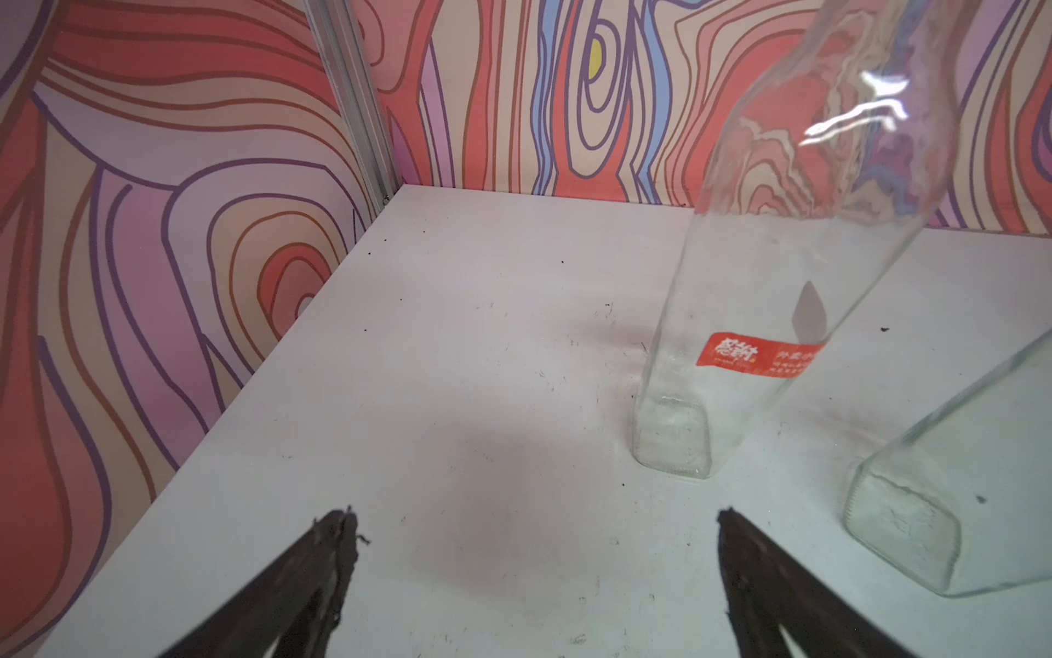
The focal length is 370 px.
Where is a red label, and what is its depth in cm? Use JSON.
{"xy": [736, 352], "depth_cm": 14.4}
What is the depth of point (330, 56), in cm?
39.0
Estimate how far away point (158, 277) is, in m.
0.266
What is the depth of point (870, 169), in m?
0.099
